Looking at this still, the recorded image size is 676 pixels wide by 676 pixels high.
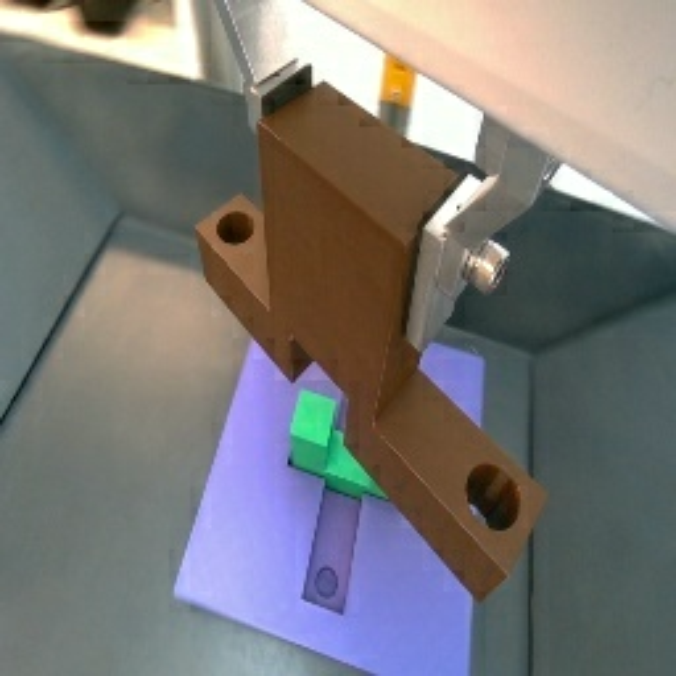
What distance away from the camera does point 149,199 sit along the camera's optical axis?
0.51 m

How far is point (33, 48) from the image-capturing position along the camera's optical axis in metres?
0.43

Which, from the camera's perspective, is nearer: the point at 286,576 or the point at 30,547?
the point at 286,576

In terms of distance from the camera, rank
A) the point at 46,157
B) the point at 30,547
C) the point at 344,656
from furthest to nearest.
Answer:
the point at 46,157 > the point at 30,547 > the point at 344,656

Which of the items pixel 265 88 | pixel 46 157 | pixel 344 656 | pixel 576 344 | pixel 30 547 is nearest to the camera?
pixel 265 88

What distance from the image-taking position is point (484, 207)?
0.328ft

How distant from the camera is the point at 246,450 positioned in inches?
14.32

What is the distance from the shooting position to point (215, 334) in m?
0.47

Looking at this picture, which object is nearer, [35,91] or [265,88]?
[265,88]

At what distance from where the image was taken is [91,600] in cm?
35.8

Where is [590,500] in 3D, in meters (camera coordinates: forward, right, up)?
(0.370, 0.235, -0.111)

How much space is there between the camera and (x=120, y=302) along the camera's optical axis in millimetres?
480

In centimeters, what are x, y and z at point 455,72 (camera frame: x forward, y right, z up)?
(7.3, 2.2, 3.6)

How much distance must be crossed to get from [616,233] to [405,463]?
340 millimetres

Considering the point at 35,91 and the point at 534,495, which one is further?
the point at 35,91

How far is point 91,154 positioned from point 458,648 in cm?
55.3

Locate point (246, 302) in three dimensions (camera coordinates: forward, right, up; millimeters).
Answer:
(199, -40, 13)

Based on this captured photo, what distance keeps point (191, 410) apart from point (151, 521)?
8.9cm

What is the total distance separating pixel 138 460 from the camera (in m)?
0.41

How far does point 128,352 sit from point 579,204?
47.2cm

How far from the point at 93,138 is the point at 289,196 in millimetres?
462

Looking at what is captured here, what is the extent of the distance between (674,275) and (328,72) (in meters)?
0.37

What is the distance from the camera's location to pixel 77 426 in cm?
41.8
